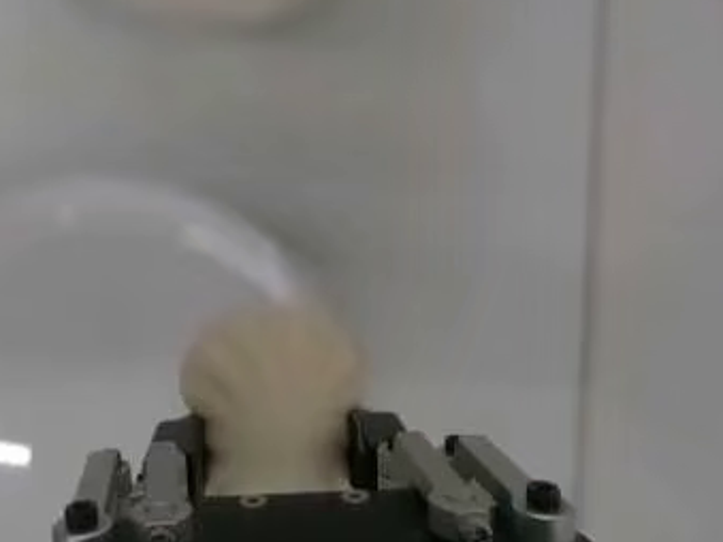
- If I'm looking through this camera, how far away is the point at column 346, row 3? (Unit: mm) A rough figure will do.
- 491 mm.
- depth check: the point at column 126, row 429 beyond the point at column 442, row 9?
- No.
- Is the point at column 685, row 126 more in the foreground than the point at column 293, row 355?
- No.
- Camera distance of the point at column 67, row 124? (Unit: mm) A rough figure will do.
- 414 mm.
